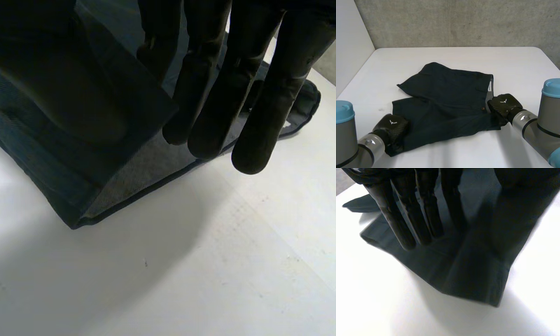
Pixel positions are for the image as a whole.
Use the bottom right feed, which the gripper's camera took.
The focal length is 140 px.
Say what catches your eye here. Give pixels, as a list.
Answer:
- flat cloth (476, 273)

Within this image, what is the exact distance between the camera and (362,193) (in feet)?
1.558

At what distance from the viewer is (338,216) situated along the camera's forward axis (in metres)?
0.401
